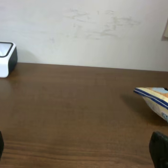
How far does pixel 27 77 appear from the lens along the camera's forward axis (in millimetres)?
509

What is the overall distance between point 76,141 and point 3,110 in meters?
0.195

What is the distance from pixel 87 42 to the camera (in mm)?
594

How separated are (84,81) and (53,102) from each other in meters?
0.157

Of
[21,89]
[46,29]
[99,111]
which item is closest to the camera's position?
[99,111]

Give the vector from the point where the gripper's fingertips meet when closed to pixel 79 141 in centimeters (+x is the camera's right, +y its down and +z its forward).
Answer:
(-0.4, 8.0, 20.6)

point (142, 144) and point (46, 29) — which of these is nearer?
point (142, 144)

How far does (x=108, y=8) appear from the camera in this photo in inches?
21.04

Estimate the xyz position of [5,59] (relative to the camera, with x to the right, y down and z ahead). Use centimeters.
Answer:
(-25.4, -8.1, 47.3)

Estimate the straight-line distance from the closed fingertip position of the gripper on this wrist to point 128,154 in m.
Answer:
0.232

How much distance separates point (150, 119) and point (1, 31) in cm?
58.8

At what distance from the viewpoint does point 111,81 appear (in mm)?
536

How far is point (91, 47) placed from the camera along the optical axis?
1.984 ft

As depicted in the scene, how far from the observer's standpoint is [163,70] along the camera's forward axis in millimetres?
662

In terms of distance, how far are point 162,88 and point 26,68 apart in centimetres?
45.7

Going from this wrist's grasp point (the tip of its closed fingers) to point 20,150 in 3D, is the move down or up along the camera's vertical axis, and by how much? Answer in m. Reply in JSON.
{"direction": "down", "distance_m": 0.087}

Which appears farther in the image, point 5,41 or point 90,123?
point 5,41

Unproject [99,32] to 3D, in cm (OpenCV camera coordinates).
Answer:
(5.8, -19.5, 57.5)

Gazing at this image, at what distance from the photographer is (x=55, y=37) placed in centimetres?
58.0

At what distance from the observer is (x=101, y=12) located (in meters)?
0.541

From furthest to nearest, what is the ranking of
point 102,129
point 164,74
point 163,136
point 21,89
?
point 164,74
point 21,89
point 102,129
point 163,136

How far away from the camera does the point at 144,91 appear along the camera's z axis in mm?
371

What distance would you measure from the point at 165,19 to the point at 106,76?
293mm

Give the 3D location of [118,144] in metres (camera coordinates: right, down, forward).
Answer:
(0.069, 0.121, 0.304)

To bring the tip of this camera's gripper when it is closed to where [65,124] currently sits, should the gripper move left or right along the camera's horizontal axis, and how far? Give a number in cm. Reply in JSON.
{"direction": "left", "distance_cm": 3.5}

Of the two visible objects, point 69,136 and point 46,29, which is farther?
point 46,29

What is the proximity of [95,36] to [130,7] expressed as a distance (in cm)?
15.4
